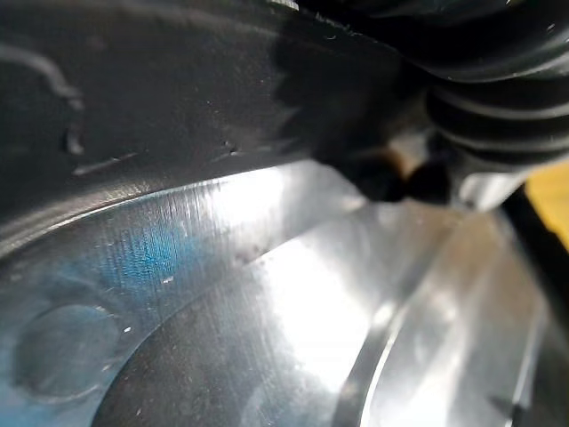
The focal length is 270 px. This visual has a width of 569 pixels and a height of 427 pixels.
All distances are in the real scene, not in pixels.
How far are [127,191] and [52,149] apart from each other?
0.016m

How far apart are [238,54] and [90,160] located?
39mm

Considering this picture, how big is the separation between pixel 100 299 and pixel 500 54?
100 millimetres

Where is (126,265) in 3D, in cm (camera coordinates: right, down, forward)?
(-3.9, 1.1, 6.4)

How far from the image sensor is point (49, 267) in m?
0.054

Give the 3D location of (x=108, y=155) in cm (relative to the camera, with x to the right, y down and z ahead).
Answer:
(-4.0, -1.4, 5.9)

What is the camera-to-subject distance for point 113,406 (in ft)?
0.240

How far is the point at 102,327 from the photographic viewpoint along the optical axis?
0.203 feet

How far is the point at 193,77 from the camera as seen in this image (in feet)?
0.213

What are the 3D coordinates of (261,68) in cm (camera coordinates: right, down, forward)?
(-0.7, -3.7, 6.6)

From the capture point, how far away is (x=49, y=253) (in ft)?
0.179

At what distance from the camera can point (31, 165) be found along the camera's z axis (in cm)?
5.0

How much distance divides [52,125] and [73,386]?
59mm

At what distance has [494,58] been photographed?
55 mm

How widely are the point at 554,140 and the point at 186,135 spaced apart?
0.098 meters

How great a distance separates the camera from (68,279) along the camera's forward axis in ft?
0.186

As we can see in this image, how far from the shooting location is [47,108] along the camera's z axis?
48 mm

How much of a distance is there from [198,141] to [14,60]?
36mm
